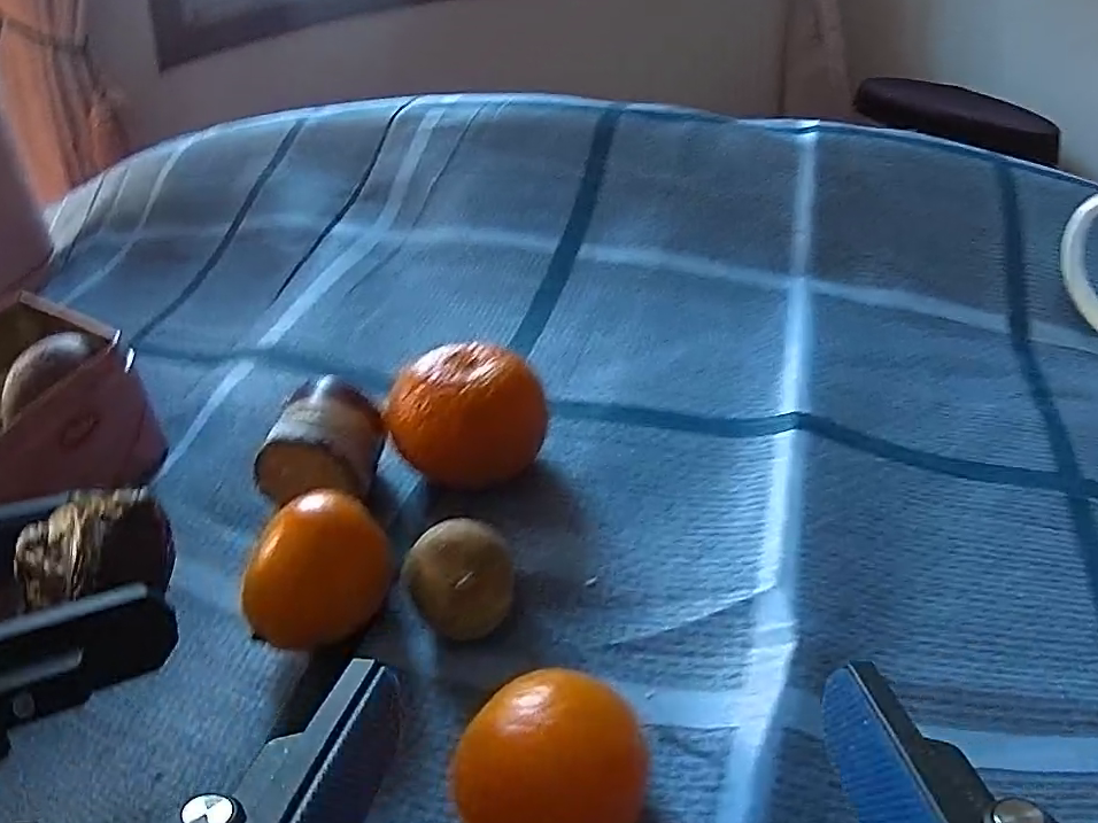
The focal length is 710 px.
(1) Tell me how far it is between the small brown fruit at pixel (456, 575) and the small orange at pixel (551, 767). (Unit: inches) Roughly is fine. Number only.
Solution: 2
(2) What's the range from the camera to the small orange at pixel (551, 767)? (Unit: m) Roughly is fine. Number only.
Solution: 0.11
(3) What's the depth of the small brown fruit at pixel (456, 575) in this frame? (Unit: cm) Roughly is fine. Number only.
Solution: 16
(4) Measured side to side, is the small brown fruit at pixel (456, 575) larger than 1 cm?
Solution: Yes
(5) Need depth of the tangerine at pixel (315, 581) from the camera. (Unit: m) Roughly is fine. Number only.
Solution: 0.15
